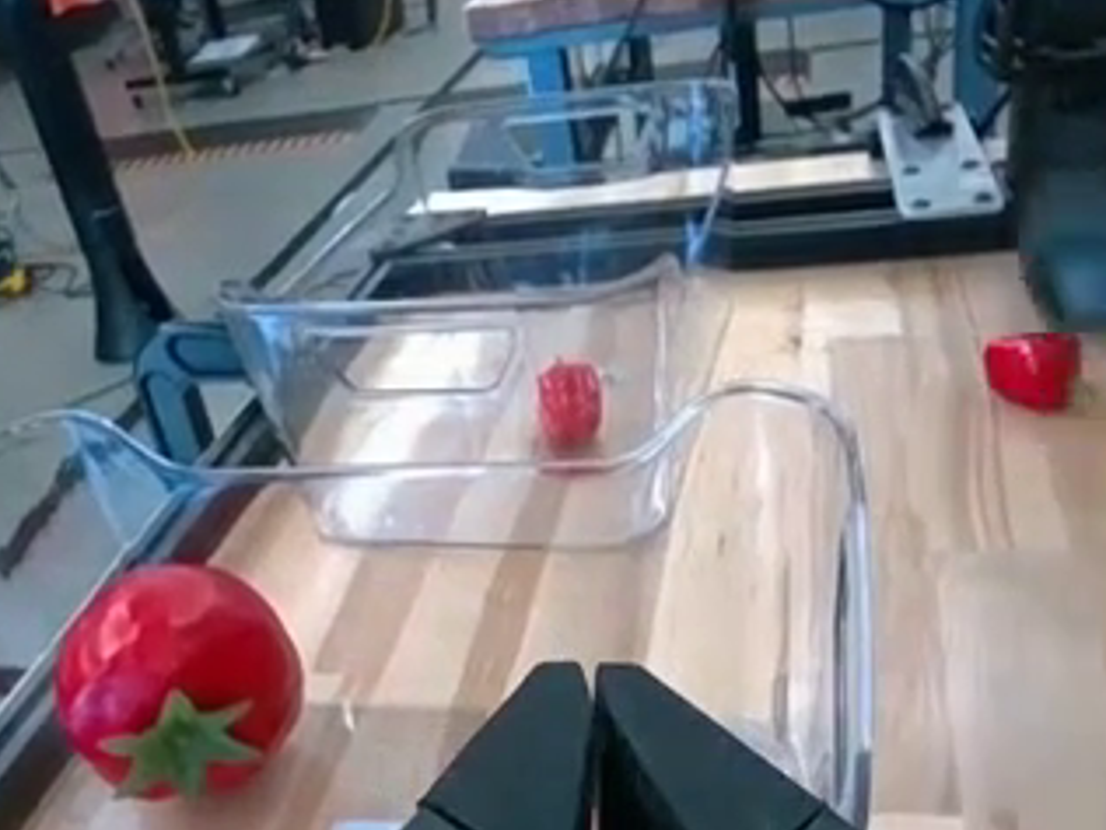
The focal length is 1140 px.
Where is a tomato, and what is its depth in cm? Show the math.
Pixel: (180, 677)
Edges: (93, 599), (259, 765)
Size in pixels = sqrt((259 - 93)**2 + (765 - 599)**2) = 235 px
Physical size ~ 6.7 cm
Distance from the camera = focal length * physical size / size in pixels = 1140 * 6.7 / 235 = 32.5 cm
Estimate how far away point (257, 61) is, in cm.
500.4
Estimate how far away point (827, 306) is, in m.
0.553
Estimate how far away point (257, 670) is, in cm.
32.5
